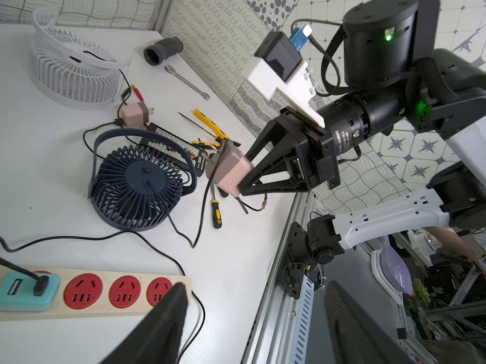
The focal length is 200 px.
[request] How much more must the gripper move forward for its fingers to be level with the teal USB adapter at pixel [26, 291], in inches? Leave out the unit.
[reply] 2.5
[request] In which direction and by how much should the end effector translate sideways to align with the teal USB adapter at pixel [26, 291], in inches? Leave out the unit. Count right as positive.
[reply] -8.5
